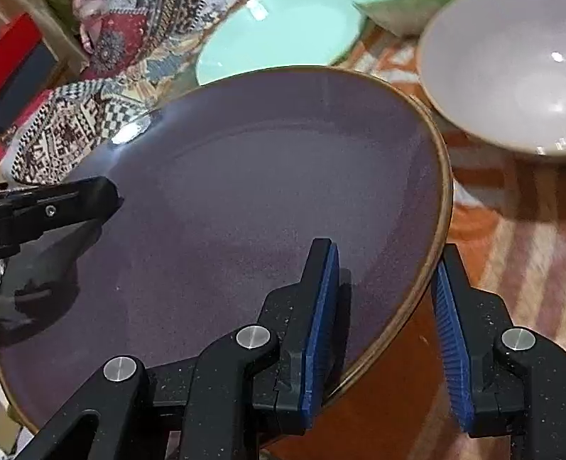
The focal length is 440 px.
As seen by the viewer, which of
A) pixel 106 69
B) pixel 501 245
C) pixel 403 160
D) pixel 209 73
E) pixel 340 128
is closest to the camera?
pixel 403 160

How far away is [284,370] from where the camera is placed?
0.08 metres

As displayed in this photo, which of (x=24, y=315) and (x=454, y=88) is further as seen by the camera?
(x=454, y=88)

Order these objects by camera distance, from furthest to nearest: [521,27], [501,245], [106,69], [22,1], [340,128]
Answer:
[22,1], [106,69], [521,27], [501,245], [340,128]

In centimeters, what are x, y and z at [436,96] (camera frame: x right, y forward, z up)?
(7.9, 21.2, 6.9)

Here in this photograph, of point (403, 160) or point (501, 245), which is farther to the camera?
point (501, 245)

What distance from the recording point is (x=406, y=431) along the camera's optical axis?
186 millimetres

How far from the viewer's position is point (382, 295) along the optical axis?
11.0cm

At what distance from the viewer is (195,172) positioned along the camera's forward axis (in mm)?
192

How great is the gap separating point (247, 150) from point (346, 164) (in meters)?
0.05

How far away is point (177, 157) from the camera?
20.2cm

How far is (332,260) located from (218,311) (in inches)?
2.18

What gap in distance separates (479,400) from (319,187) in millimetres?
101

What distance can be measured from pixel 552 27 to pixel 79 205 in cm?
29.8

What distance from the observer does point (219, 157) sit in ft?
0.62

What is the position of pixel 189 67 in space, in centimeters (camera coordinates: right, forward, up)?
(-11.2, 46.9, 17.8)

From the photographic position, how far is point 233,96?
0.20 m

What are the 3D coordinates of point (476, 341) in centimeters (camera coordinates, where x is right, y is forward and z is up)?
(3.6, 7.8, -2.3)

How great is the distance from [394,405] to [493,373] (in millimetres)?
136

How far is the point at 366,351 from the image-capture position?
0.10 meters

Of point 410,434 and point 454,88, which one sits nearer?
point 410,434

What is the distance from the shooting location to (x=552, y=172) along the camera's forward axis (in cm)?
19.5

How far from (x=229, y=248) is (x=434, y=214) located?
79 mm
